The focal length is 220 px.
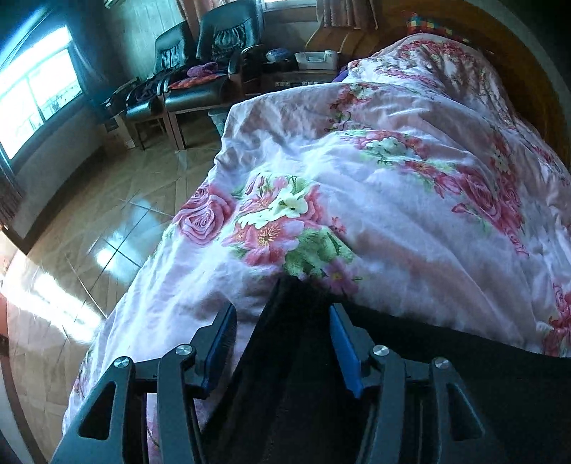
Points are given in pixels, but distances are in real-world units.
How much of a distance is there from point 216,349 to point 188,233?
7.20 inches

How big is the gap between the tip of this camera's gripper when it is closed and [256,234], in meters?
0.055

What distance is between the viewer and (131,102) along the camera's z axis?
126.6 centimetres

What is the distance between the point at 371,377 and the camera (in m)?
0.064

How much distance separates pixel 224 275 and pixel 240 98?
4.091 feet

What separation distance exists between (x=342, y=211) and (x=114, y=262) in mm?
1226

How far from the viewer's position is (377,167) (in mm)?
172

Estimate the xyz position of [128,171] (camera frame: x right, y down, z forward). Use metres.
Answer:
(-1.316, -0.679, 1.480)

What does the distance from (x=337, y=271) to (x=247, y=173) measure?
0.220 metres

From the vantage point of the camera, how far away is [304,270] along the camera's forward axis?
128 millimetres

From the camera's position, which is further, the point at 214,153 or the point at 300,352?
the point at 214,153

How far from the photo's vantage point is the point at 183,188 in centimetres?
116.1

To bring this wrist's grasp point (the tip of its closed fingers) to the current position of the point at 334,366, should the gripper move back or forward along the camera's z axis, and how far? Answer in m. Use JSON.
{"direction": "back", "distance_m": 0.032}

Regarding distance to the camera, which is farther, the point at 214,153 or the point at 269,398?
the point at 214,153

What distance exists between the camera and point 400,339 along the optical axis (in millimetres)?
101

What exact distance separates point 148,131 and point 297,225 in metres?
2.322

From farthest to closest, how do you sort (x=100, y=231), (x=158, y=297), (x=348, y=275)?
(x=100, y=231) → (x=158, y=297) → (x=348, y=275)

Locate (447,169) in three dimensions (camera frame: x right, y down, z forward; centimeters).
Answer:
(17.5, -8.4, 17.1)

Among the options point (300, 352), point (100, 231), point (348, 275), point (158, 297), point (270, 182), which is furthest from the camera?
point (100, 231)

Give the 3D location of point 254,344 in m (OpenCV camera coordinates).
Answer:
(-0.013, 0.047, 0.103)

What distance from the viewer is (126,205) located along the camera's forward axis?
1.195 m

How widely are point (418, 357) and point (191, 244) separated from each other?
8.78 inches

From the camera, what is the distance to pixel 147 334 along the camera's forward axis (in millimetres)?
119

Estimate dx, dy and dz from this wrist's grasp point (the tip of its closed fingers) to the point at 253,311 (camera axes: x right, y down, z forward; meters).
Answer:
(-0.015, 0.000, -0.013)

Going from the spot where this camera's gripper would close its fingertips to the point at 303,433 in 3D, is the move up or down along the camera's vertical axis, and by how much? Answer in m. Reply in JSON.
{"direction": "down", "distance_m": 0.052}

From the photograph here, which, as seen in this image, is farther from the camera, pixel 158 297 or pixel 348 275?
pixel 158 297

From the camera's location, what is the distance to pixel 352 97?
0.862 ft
